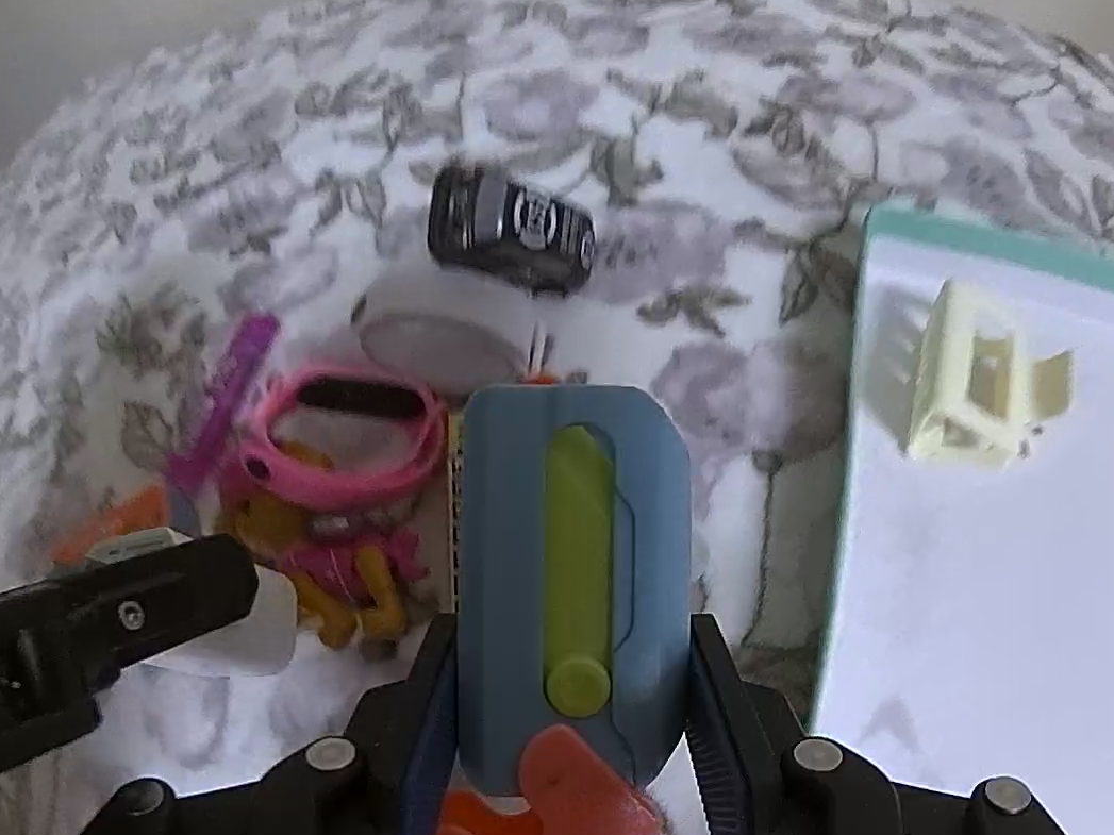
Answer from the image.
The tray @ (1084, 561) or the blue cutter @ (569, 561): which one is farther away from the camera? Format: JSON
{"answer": "tray"}
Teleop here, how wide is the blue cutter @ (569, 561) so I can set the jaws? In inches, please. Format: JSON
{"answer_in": 1.5}
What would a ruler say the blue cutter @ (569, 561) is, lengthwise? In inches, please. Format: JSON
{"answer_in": 2.2}
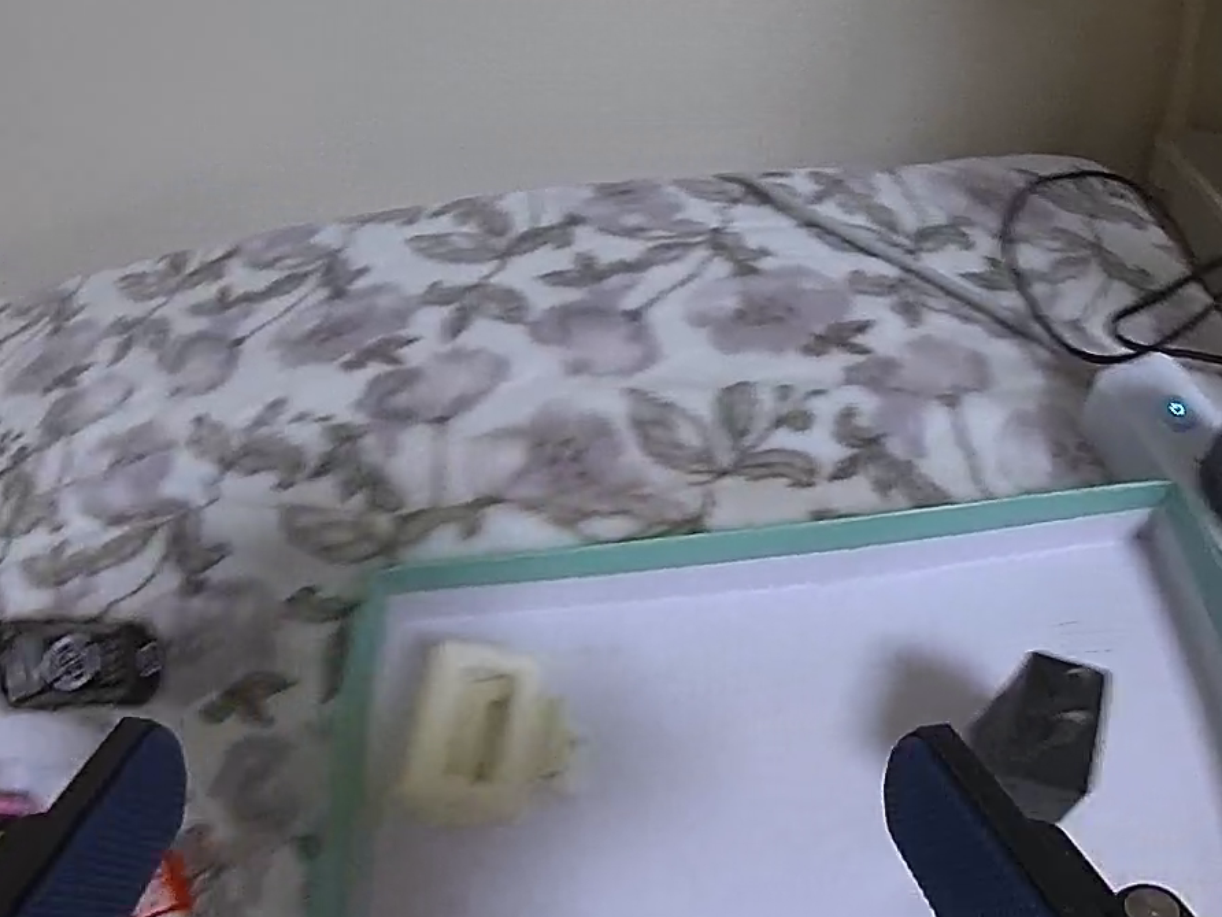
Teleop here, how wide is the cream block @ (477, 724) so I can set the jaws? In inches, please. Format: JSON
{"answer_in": 1.9}
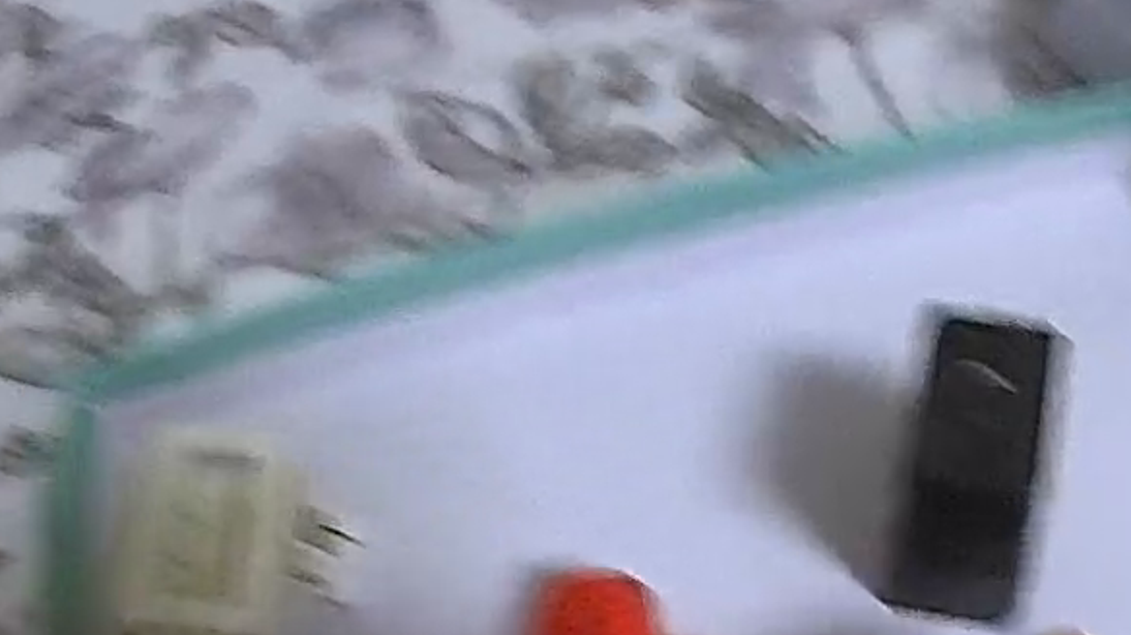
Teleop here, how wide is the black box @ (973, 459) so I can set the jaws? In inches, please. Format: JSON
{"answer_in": 1.0}
